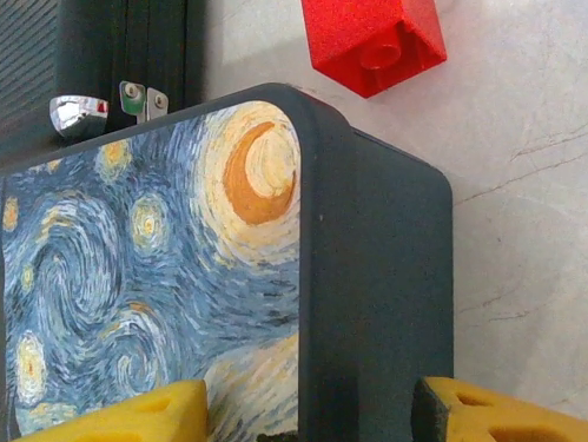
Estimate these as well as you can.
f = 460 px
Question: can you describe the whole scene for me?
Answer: a dark box with a swirly starry night style painting on its lid sits on a pale, veined surface, with a red block near the top. there's a black case or similar object with a shiny metal latch at the upper left. two yellow gripper fingers poke in from the bottom, one on each side.

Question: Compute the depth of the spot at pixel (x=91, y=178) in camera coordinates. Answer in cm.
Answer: Approximately 13.4 centimetres.

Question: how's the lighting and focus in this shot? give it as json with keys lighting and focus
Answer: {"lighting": "fairly even, no harsh shadows", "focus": "mostly clear, a bit soft and grainy"}

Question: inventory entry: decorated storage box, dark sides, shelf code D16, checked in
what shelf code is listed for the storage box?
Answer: shelf code D16

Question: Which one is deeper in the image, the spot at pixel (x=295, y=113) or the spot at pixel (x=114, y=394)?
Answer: The spot at pixel (x=114, y=394), it's more distant.

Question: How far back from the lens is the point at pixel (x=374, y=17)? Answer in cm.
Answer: 13.1 centimetres or so.

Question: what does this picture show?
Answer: it's a close-up from a gripper with yellow fingers reaching toward a dark box with a swirly night sky painting on it, with a red block nearby.

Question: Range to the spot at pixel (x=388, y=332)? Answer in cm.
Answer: About 10.3 centimetres.

